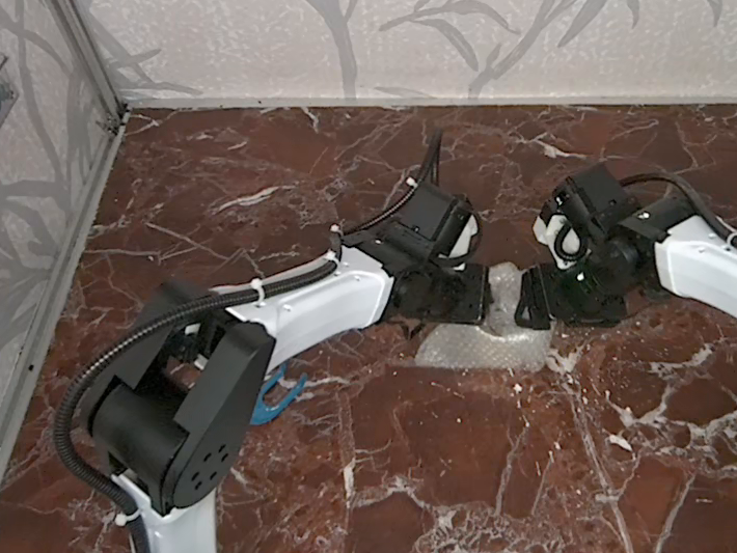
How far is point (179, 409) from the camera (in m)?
0.506
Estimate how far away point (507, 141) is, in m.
1.184
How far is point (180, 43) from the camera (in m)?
1.177
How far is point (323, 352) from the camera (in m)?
0.960
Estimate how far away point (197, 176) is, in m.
1.140
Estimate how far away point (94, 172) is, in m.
1.211
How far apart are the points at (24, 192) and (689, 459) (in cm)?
91.8
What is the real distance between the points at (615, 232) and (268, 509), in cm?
49.2
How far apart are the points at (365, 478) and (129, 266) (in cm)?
44.3
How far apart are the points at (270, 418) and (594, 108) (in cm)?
67.6
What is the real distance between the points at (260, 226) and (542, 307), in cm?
45.9
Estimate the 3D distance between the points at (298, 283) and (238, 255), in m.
0.493
